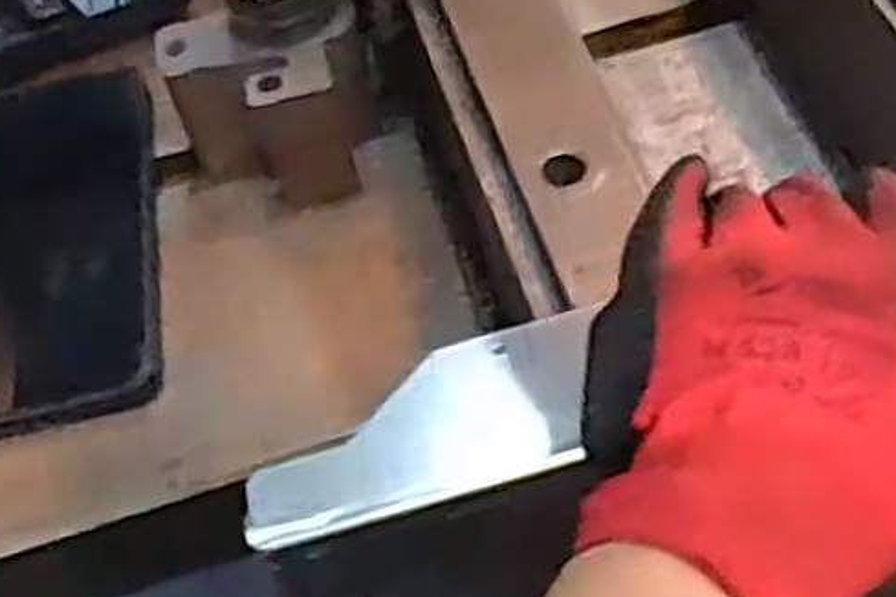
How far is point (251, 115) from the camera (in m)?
0.453
